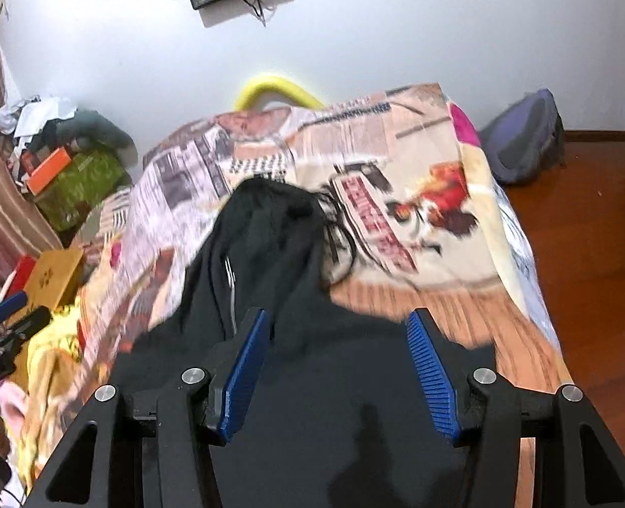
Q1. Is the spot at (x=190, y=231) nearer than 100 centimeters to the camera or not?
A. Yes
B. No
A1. A. Yes

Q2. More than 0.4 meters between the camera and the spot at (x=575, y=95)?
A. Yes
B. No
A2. A. Yes

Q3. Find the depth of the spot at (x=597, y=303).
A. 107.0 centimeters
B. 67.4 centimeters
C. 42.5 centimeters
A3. B. 67.4 centimeters

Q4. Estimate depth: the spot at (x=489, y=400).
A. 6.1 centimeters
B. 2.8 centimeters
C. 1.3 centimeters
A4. A. 6.1 centimeters

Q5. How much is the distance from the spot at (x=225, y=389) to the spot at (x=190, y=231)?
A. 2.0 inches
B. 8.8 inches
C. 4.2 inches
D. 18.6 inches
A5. D. 18.6 inches

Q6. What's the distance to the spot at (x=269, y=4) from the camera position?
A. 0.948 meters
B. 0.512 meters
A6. A. 0.948 meters

